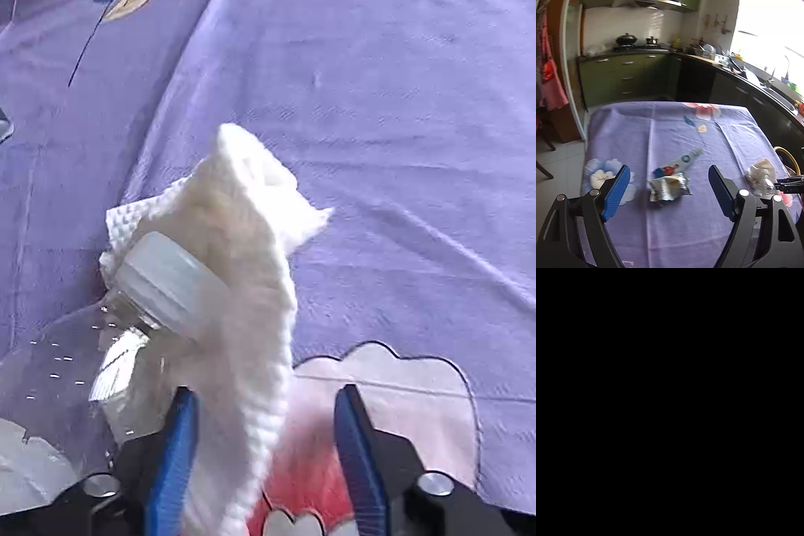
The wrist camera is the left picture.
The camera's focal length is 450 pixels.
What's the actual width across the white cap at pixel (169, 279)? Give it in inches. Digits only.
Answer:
0.8
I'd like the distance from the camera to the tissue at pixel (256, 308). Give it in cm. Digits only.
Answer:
10.0
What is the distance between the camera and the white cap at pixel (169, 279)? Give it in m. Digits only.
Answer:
0.112
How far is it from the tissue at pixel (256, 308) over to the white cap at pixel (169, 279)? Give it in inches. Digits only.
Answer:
1.0
